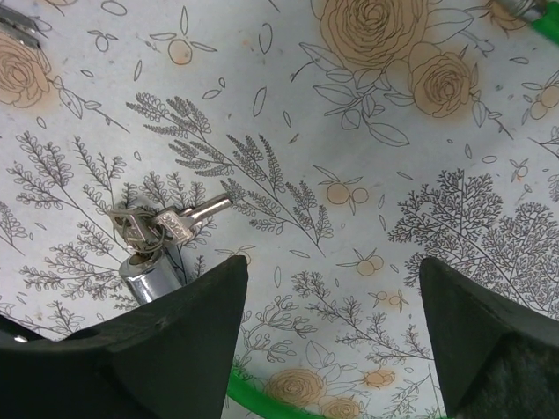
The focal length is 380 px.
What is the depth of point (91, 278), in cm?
19.1
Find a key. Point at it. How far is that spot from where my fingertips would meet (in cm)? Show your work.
Where the fingertips would meet: pixel (333, 262), depth ≈ 14.9 cm
Key: pixel (180, 224), depth ≈ 17.9 cm
Forward = object depth − fingertip depth = 17.9 − 14.9 = 3.0 cm
Right of the fingertips ≈ -7.3 cm
Down from the fingertips ≈ -1.4 cm
Total distance = √(forward² + right² + down²) = √(3.0² + (-7.3)² + (-1.4)²) = 8.0 cm
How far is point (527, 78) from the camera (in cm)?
16.6
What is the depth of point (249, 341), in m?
0.224
